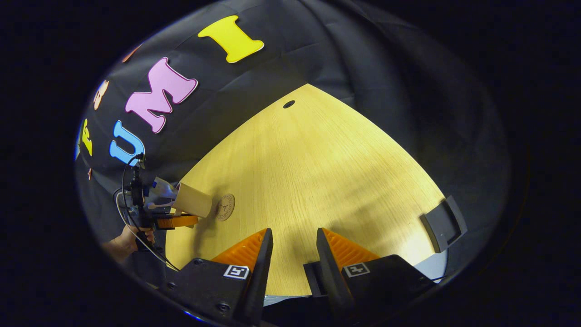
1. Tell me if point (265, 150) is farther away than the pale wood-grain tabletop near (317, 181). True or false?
True.
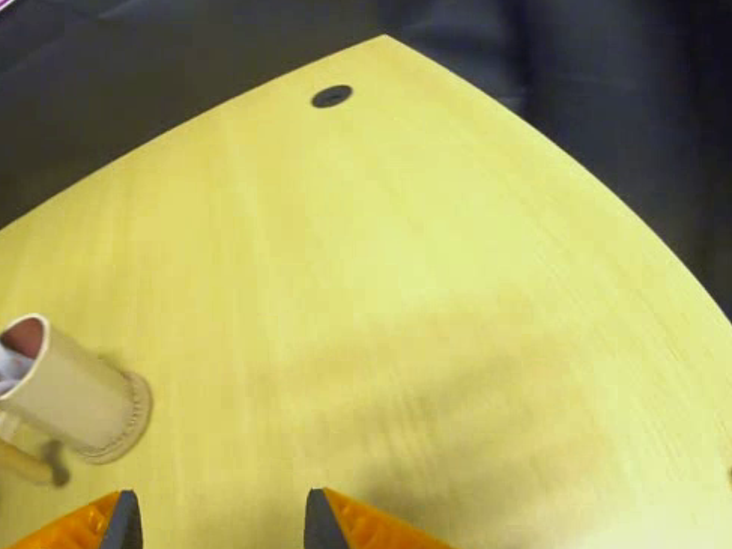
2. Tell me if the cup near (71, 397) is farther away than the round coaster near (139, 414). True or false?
False.
